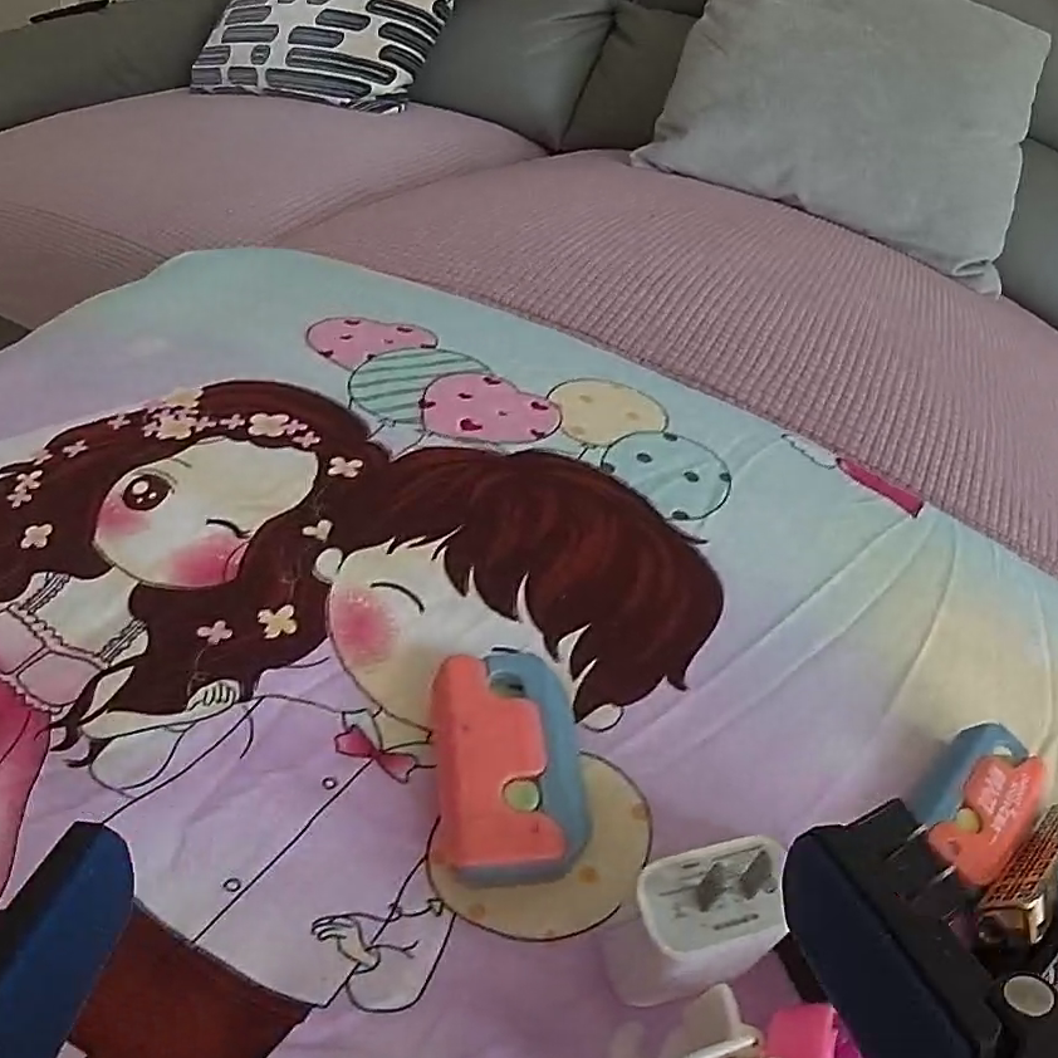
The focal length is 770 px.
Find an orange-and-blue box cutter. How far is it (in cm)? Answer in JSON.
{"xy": [508, 764], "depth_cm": 21.2}
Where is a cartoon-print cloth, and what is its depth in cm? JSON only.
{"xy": [439, 1053], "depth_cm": 17.2}
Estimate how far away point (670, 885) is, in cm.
17.0
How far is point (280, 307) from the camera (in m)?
0.400
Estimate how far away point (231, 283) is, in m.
0.426
